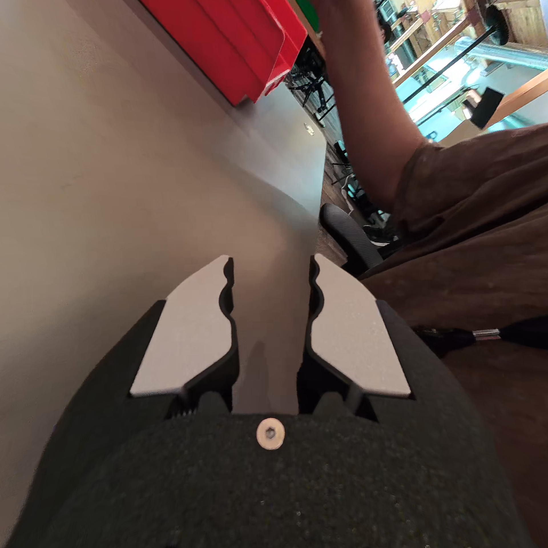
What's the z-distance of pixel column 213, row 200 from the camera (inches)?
8.8 inches.
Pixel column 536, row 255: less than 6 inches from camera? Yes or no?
No.
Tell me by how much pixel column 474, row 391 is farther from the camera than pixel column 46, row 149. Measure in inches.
2.1 inches.
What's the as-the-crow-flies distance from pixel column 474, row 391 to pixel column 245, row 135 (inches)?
14.8 inches.
